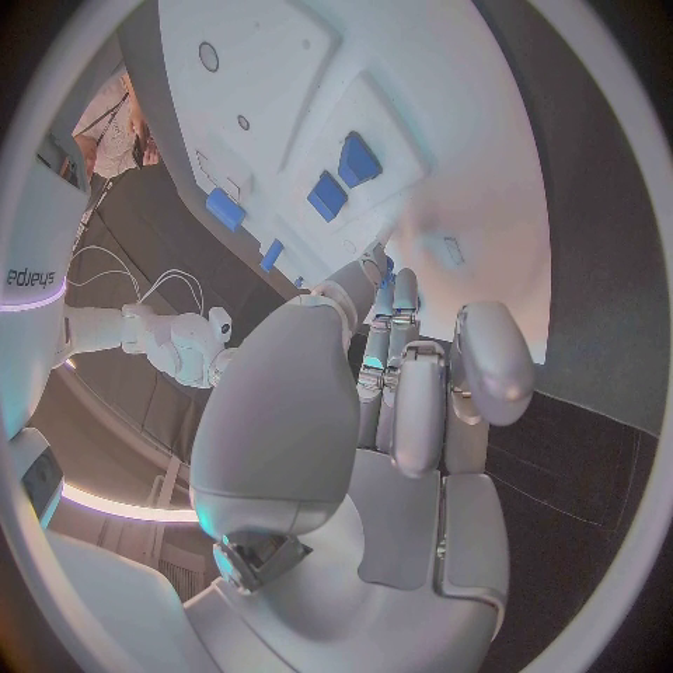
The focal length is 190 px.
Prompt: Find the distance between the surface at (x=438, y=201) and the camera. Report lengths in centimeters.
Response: 8.9 cm

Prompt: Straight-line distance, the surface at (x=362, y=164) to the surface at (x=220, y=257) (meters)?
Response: 1.404 m

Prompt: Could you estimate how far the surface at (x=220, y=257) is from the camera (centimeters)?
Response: 113.4 cm

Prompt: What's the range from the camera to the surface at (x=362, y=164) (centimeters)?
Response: 8.2 cm

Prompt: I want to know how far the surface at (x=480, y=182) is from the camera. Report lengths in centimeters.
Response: 6.6 cm

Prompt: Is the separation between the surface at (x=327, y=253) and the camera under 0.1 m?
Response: No

